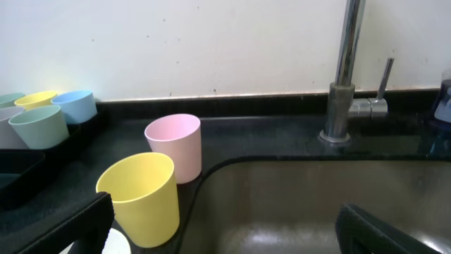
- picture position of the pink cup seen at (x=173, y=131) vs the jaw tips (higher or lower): Higher
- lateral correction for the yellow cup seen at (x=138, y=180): Left
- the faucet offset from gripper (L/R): Right 189 millimetres
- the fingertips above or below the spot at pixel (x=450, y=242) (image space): Above
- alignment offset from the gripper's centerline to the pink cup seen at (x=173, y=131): Left 83 millimetres; down 94 millimetres
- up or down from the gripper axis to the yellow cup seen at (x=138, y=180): Down
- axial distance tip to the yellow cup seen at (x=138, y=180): 137 millimetres
